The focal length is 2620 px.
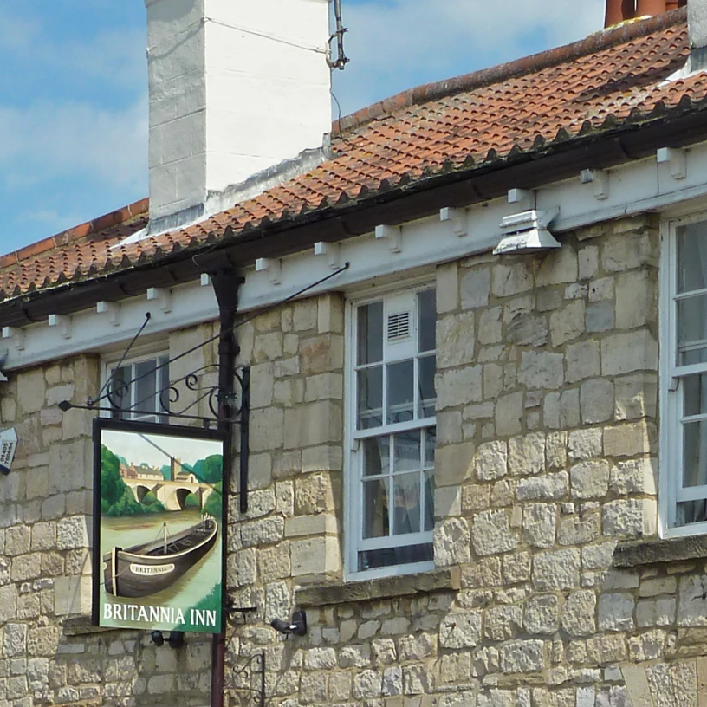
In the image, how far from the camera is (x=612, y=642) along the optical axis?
13897 mm

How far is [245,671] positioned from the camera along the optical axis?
1648 centimetres

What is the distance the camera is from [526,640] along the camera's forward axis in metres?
14.4

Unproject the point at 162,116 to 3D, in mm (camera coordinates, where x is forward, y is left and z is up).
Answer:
(19716, 1430, 1775)

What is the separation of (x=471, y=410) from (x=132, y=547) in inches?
93.1

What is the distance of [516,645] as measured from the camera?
47.6ft

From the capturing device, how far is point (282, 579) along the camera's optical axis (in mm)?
16299

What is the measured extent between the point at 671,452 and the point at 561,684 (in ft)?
4.66

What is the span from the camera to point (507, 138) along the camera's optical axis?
51.0ft

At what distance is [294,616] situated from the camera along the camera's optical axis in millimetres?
16119

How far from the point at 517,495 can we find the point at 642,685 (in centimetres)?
152

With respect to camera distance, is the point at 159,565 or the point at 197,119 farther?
the point at 197,119

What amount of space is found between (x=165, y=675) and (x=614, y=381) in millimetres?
4526

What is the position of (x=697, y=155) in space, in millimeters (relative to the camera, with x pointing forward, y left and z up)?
(13652, -1799, 1034)

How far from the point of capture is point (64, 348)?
60.3 feet

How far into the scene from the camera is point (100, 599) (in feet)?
51.2

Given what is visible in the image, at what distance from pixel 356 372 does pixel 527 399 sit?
5.59 ft

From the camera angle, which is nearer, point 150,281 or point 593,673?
point 593,673

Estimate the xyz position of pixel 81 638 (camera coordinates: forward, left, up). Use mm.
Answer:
(17936, 1866, -1950)

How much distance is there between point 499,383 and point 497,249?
78 cm
